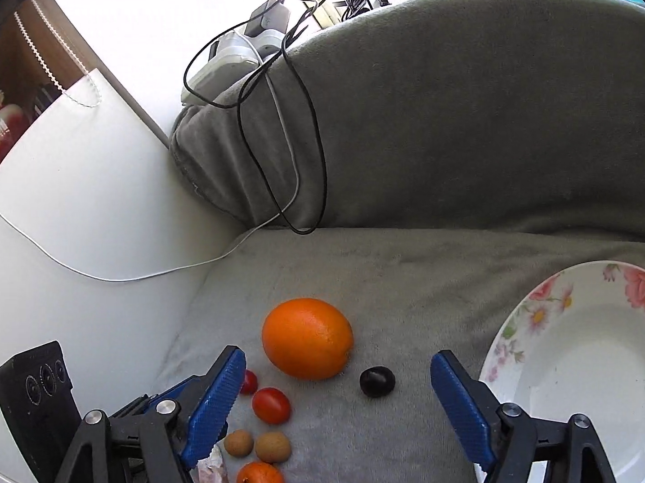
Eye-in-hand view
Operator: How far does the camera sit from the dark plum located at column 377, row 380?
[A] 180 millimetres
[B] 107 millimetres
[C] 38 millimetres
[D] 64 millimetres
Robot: A
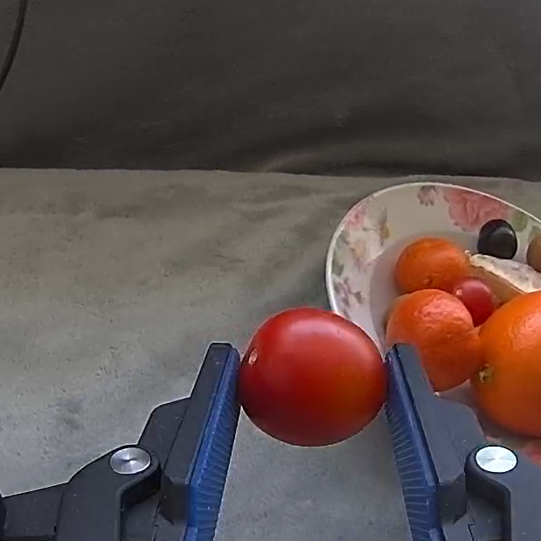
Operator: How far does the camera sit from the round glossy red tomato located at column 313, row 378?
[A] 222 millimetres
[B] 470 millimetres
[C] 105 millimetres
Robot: C
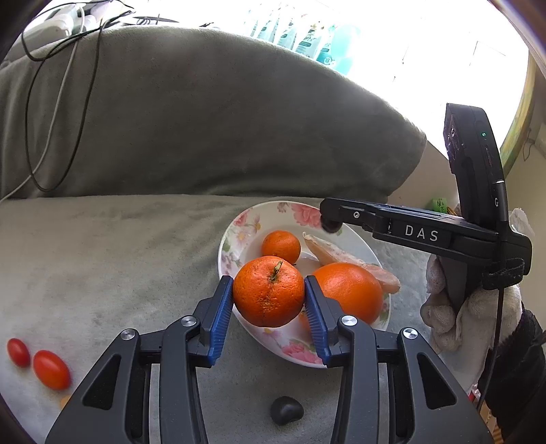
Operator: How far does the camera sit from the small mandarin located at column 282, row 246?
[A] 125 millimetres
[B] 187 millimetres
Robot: B
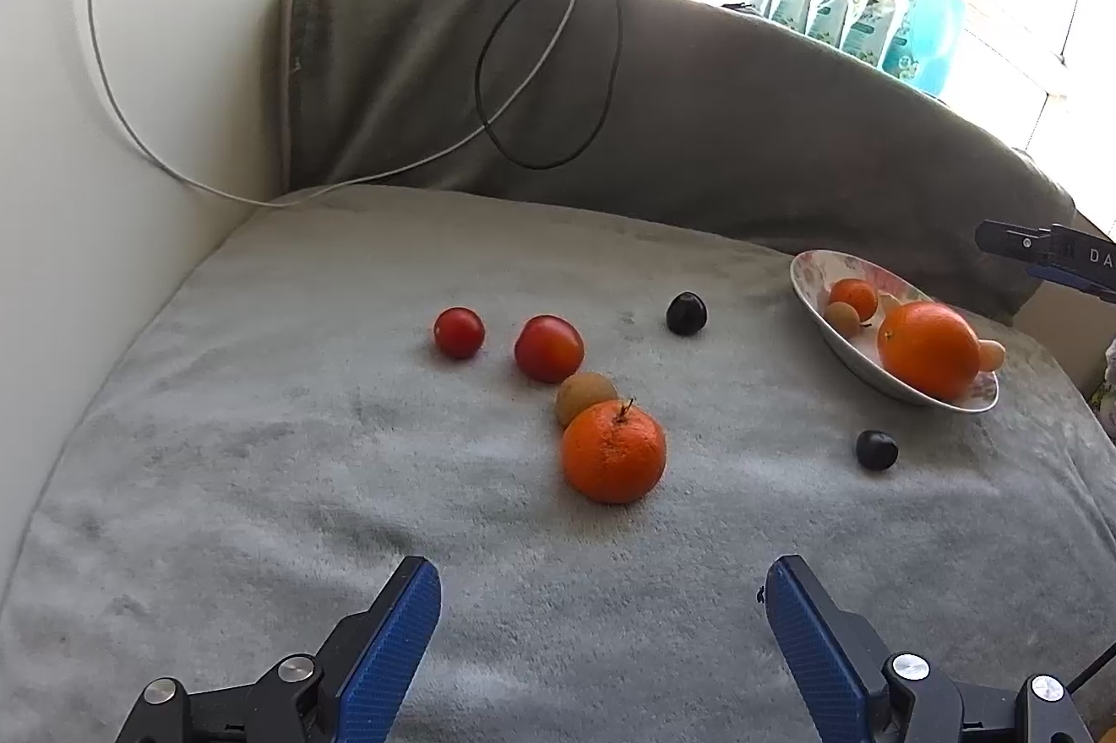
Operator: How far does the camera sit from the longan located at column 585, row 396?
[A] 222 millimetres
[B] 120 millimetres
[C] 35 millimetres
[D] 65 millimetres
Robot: A
